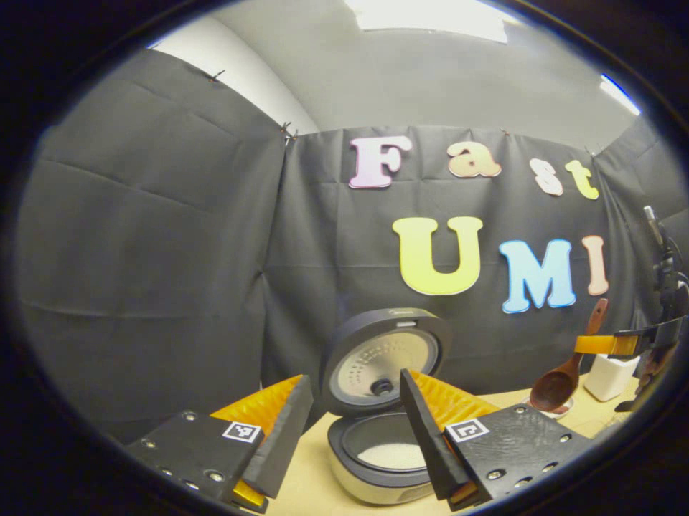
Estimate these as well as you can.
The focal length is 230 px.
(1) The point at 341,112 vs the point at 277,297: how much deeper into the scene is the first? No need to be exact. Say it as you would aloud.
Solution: Sixty inches
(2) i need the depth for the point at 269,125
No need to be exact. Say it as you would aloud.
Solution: Forty-two inches
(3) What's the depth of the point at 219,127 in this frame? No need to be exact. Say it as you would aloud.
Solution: Twenty-nine inches
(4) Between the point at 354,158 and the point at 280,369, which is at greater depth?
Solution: The point at 354,158
